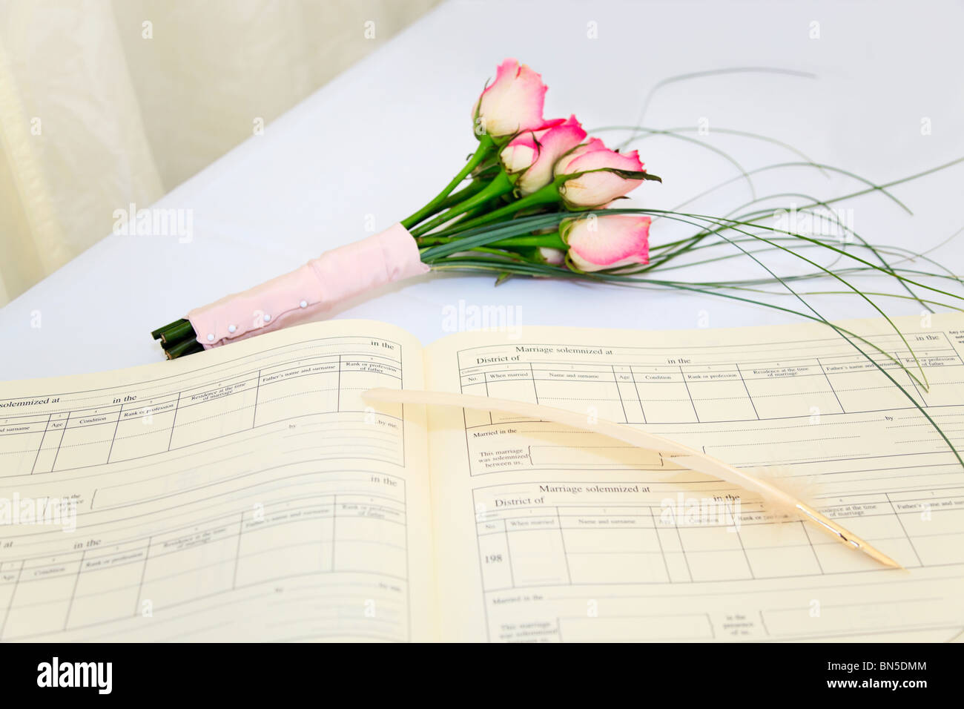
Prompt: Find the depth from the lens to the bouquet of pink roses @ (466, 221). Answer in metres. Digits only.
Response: 0.544

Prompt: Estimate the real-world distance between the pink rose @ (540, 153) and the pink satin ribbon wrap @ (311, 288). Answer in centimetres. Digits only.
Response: 13.4

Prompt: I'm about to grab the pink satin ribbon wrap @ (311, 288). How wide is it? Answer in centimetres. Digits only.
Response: 2.5

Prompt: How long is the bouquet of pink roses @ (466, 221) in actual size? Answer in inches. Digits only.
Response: 10.2

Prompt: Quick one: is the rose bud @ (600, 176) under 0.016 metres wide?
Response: no

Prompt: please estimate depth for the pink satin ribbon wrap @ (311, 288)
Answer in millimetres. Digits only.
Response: 511

